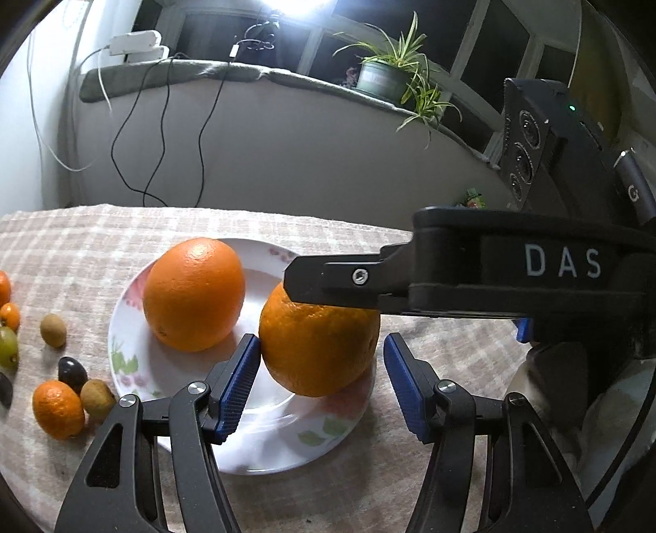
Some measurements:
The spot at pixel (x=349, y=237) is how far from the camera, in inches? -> 13.0
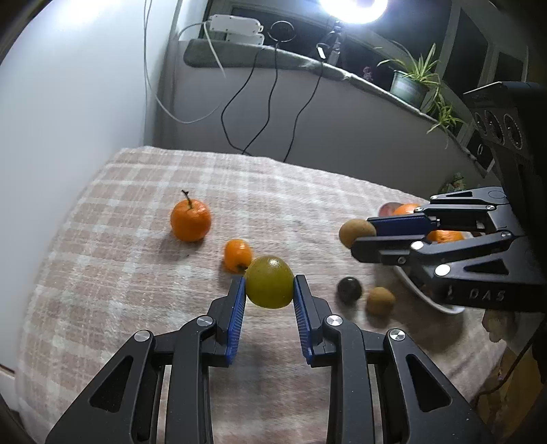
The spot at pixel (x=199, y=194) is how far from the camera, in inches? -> 8.8
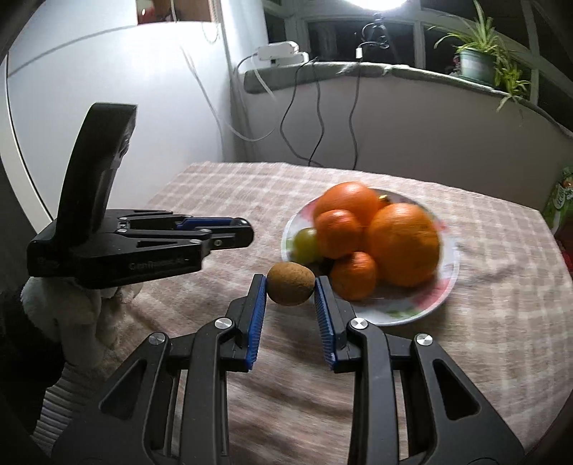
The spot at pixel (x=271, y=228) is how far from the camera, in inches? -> 10.9
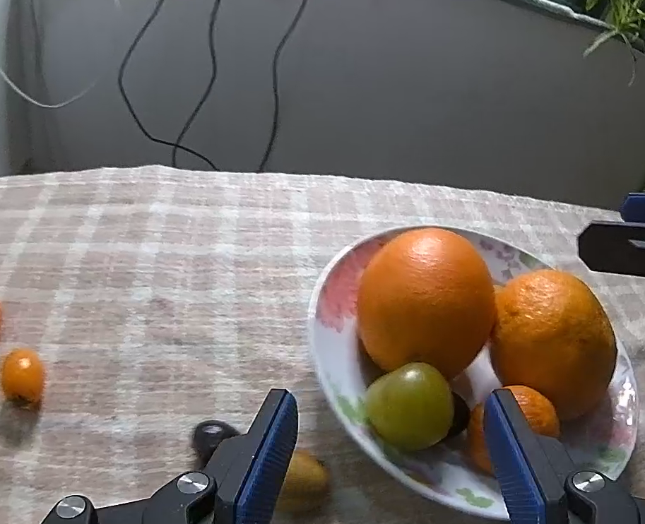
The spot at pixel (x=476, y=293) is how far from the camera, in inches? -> 6.8
